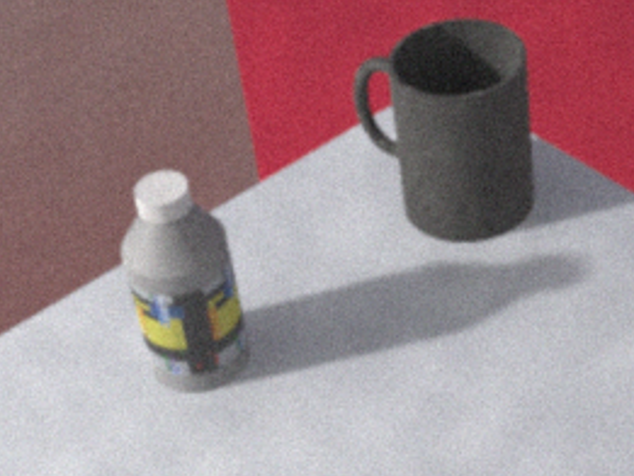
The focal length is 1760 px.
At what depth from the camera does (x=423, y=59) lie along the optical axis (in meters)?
1.112

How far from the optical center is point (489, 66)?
1.115 m

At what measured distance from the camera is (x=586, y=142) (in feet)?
7.216

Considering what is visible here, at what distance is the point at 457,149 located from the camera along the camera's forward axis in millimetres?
1063

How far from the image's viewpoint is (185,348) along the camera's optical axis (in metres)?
1.015

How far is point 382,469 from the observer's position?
0.975m

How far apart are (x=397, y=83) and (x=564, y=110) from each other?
4.024ft

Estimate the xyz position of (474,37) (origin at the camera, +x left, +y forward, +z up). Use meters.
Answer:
(-0.098, 1.105, 0.124)

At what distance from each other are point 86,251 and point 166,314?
526 mm

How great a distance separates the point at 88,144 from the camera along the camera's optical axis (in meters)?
1.458

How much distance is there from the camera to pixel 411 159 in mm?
1088

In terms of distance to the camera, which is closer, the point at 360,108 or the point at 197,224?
the point at 197,224

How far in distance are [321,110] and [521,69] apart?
1273mm

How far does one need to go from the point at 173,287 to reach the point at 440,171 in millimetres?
194

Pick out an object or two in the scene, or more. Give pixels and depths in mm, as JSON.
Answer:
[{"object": "mug", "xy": [457, 137], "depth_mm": 1057}, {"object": "bottle", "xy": [183, 287], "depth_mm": 985}]

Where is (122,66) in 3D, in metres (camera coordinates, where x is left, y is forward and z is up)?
(0.159, 1.444, 0.140)

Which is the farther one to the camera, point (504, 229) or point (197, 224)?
point (504, 229)
